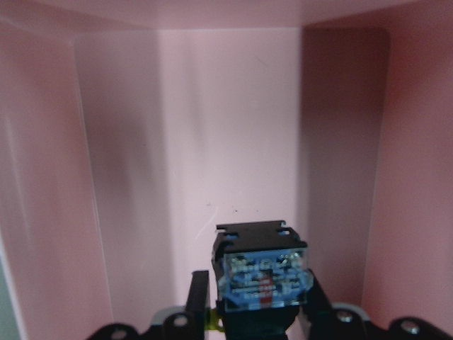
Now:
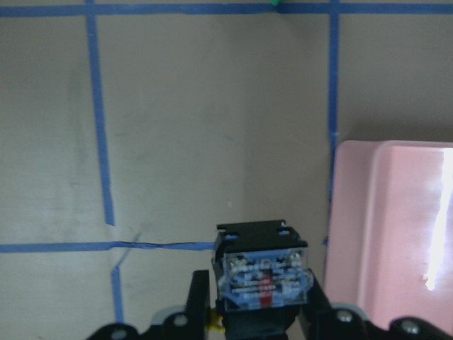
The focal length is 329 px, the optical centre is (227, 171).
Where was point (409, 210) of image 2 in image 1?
[202, 136]
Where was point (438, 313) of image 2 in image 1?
hidden
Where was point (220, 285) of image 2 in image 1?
moved
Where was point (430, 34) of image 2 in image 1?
out of view
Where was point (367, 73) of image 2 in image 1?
out of view
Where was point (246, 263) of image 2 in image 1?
moved
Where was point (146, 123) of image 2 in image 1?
out of view
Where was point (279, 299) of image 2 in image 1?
moved
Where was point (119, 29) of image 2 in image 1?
out of view
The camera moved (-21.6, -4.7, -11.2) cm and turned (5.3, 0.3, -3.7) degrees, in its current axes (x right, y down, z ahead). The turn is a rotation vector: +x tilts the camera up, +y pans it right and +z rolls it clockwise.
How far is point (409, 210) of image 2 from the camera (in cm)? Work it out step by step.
In image 1: (202, 136)
Lens distortion: small
Corrected for the turn = (202, 136) rotated by (-5.3, -0.3, 3.7) degrees = (202, 165)
Disparity in x = 202 - 409 = -207 px
Pixels from centre = 202 - 227 = -25 px
Depth = (focal length × move right - pixels from centre × move ahead) / disparity = (329 × (-21.6) - (-25) × (-11.2)) / (-207) = (-7106.4 - 280) / (-207) = -7386.4 / (-207) = 35.7 cm
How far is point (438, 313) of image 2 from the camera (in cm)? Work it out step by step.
In image 1: hidden, so can't triangulate
Estimated depth ≈ 37.8 cm
